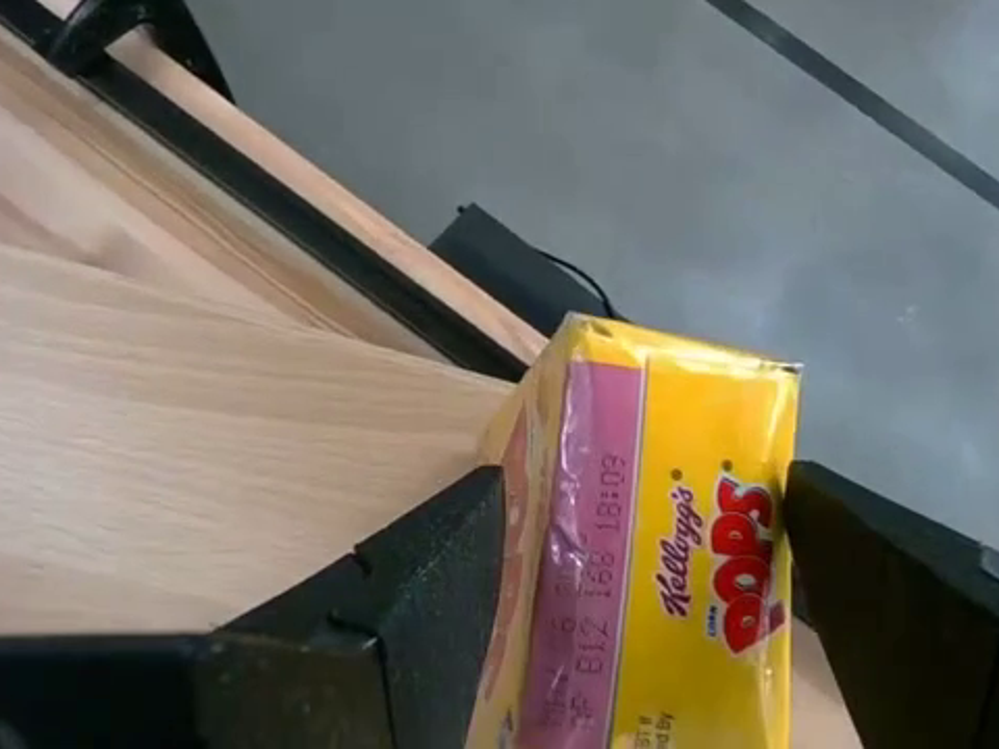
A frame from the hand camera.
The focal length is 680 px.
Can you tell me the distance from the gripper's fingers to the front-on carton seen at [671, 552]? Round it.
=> 1 centimetre
